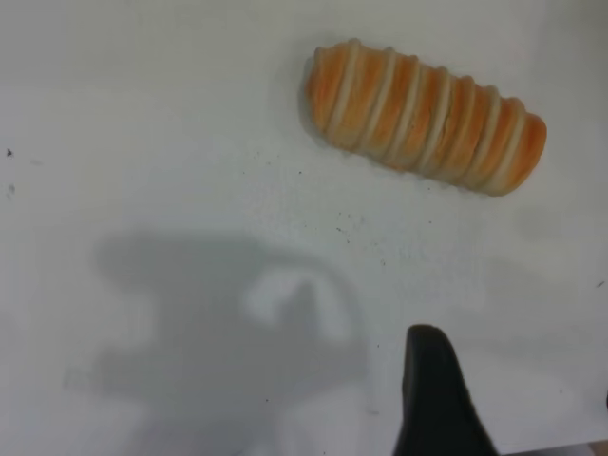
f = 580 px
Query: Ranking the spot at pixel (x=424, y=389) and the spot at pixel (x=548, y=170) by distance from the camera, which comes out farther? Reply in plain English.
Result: The spot at pixel (x=548, y=170) is further away.
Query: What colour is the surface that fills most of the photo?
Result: The surface is a pale greyish white.
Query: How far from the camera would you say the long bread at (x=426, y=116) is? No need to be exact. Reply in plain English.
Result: It's about 0.30m away.
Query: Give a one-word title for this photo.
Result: Pastry
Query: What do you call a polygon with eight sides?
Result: An octagon
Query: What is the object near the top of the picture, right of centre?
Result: It looks like a ridged, oblong piece of bread or pastry.
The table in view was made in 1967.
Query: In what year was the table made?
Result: The table was made in 1967.
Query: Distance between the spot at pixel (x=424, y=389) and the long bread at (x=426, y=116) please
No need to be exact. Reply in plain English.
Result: It comes to 0.22m.
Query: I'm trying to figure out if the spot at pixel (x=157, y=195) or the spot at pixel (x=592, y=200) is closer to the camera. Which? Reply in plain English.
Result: That would be the spot at pixel (x=157, y=195).
